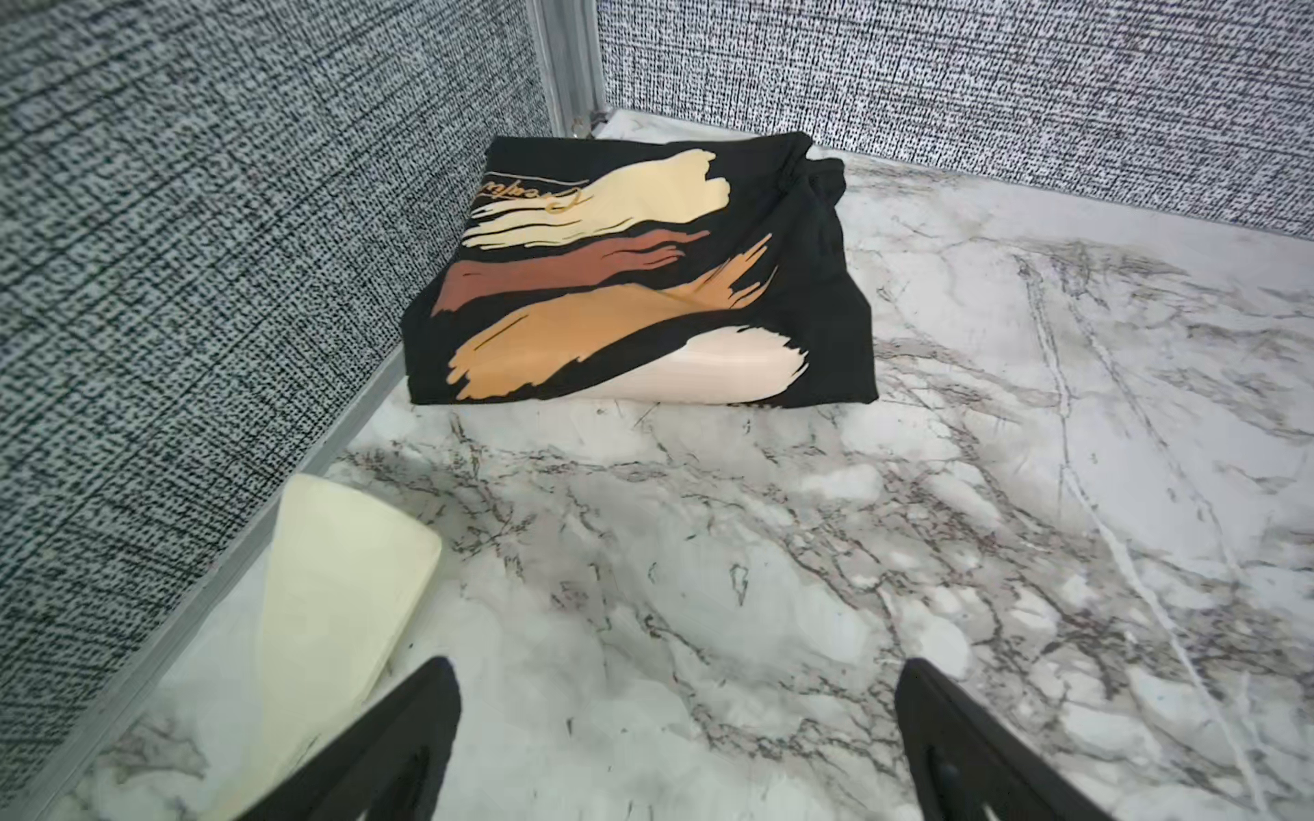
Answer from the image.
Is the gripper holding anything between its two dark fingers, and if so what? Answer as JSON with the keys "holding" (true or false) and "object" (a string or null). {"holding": false, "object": null}
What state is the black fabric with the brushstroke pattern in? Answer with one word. Folded
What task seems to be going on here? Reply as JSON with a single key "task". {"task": "folding or handling a piece of clothing"}
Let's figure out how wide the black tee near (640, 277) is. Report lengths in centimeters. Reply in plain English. The span of the black tee near (640, 277) from edge to edge is 24.5 centimetres.
